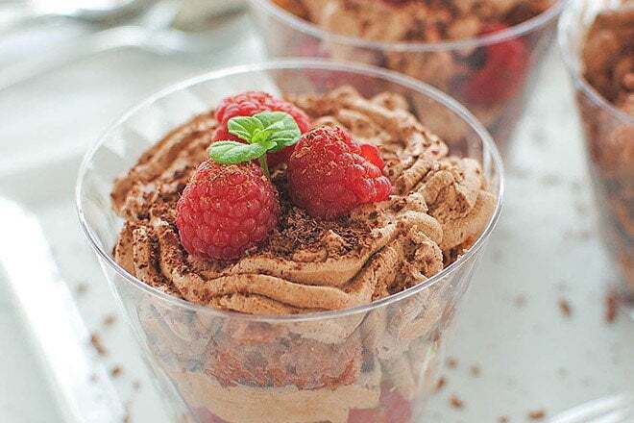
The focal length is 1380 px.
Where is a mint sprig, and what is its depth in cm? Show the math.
Pixel: (256, 137)
Edges: (209, 155), (296, 123)
Size in the image = sqrt((296 - 209)^2 + (155 - 123)^2) = 93 px
True size ≈ 1.6 cm
Depth = focal length * true size / size in the image = 1380 * 1.6 / 93 = 23.7 cm
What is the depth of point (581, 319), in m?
0.32
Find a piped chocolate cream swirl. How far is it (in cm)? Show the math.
Pixel: (305, 239)
Edges: (118, 242), (493, 196)
Size in the image = sqrt((493 - 118)^2 + (242 - 196)^2) = 378 px
True size ≈ 6.6 cm
Depth = focal length * true size / size in the image = 1380 * 6.6 / 378 = 24.1 cm
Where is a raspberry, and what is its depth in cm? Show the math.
Pixel: (334, 173)
Edges: (288, 164), (390, 185)
Size in the image = sqrt((390 - 288)^2 + (185 - 164)^2) = 104 px
True size ≈ 1.8 cm
Depth = focal length * true size / size in the image = 1380 * 1.8 / 104 = 23.9 cm
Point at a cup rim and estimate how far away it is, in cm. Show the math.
Pixel: (294, 64)
Edges: (78, 209), (499, 160)
Size in the image = sqrt((499 - 78)^2 + (209 - 160)^2) = 424 px
True size ≈ 8.6 cm
Depth = focal length * true size / size in the image = 1380 * 8.6 / 424 = 28.0 cm
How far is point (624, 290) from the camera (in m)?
0.32
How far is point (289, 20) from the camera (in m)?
0.33
